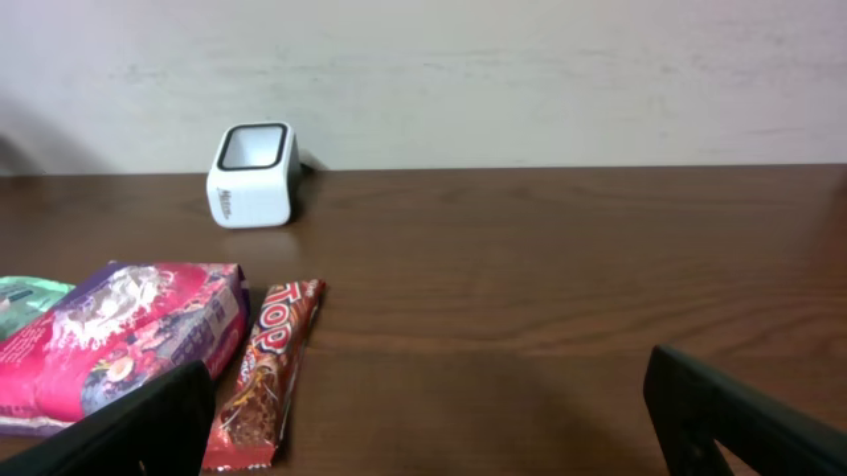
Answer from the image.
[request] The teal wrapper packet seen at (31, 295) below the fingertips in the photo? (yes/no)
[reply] No.
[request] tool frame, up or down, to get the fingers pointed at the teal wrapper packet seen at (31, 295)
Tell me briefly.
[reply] You'd move down.
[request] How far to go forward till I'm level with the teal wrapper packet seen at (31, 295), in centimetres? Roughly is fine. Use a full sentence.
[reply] The fingertips would come level with the teal wrapper packet seen at (31, 295) after a forward move of 21 centimetres.
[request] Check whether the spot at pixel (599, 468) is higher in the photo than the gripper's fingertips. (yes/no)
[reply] No.
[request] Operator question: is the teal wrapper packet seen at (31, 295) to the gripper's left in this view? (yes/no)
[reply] Yes.
